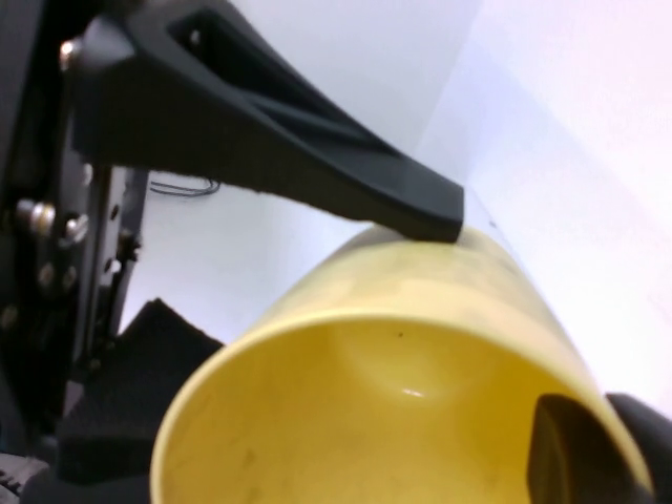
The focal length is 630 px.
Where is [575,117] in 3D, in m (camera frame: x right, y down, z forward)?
(0.178, -0.103, 0.460)

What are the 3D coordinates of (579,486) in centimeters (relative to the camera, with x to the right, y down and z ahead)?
(3.2, 2.9, 8.2)

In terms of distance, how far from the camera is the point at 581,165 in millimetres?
453

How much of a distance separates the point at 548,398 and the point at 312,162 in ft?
0.206

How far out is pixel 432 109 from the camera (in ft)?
2.233

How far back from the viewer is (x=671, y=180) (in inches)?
14.83

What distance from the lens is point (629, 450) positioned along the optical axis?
0.295 ft

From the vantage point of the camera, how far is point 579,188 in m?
0.454

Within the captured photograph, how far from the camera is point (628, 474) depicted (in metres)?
0.084

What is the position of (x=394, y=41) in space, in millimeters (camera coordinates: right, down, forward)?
(66, -218, 633)

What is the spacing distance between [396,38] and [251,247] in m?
0.279

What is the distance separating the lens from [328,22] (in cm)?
61.9

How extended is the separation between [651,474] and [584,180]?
1.293ft

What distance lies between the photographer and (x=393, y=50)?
639 millimetres

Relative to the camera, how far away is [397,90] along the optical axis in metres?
0.666

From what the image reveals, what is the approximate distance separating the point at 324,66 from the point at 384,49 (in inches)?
2.44
